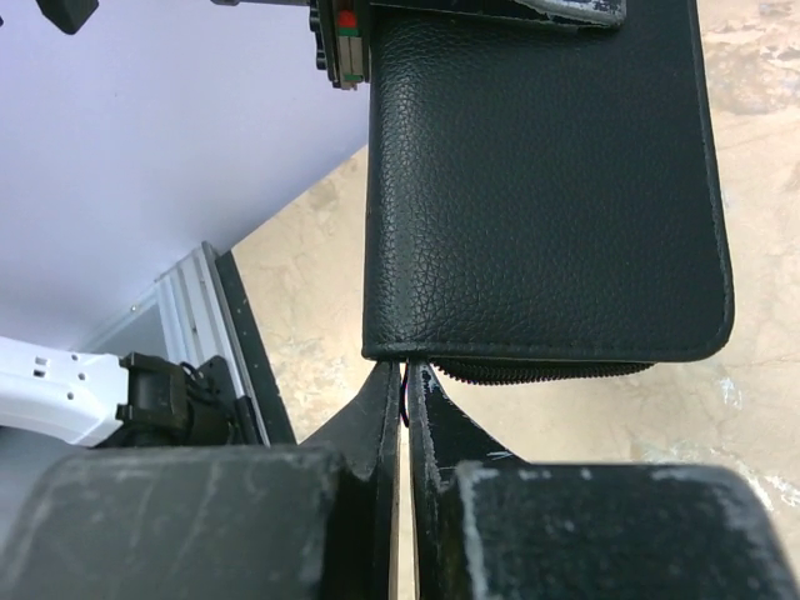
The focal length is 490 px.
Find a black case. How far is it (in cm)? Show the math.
Position in the image: (545, 228)
Endpoints: (368, 199), (717, 185)
Size in the image = sqrt((717 - 368)^2 + (199 - 185)^2) = 349 px
Real size ≈ 10.5 cm
Depth = focal length * real size / size in the image = 490 * 10.5 / 349 = 14.7 cm
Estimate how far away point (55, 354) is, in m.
0.377
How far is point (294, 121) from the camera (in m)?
0.632
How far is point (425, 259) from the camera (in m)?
0.137
